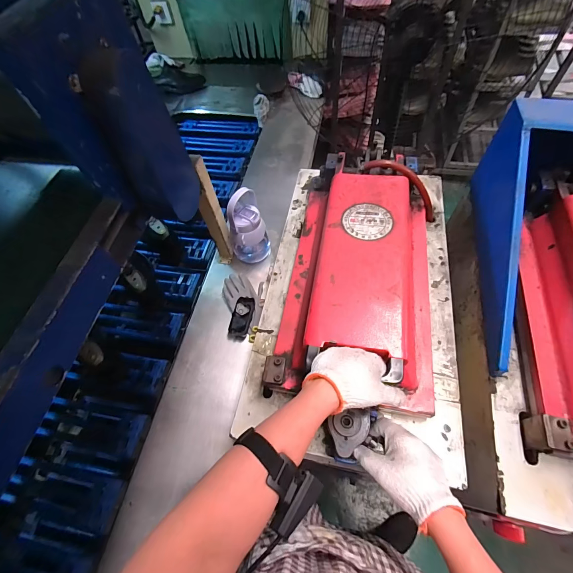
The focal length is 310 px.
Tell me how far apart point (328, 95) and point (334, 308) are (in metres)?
1.329

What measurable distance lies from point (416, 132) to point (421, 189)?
162.7cm

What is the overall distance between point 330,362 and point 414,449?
0.169 metres

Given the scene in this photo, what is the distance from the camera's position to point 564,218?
0.600 meters

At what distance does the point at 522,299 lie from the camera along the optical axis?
59.4cm

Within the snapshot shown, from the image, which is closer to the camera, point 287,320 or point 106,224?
point 106,224

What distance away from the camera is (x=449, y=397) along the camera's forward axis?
1.812 ft

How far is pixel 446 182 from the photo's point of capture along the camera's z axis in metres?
2.016

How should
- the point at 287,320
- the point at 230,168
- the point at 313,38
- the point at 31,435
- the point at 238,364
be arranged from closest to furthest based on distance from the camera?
the point at 31,435, the point at 287,320, the point at 238,364, the point at 230,168, the point at 313,38

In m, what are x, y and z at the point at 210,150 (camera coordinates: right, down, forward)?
(-0.315, -0.568, 1.275)

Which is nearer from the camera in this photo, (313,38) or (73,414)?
(73,414)

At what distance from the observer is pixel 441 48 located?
1.531 metres

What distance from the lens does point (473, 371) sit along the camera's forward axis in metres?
0.625

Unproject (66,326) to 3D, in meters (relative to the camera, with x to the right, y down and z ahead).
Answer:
(-0.310, 0.056, 0.431)

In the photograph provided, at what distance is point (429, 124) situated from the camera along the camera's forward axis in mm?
1976

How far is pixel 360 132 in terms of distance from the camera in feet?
5.363

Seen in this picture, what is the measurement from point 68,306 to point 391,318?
0.481 metres

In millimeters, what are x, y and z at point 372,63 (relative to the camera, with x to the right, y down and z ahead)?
(395, -1023, 1402)

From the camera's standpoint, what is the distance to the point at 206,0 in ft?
4.825

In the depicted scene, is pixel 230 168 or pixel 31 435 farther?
pixel 230 168

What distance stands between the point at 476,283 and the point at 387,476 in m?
0.473

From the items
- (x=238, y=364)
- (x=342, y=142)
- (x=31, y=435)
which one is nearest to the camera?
(x=31, y=435)

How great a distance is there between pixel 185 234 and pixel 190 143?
0.410m
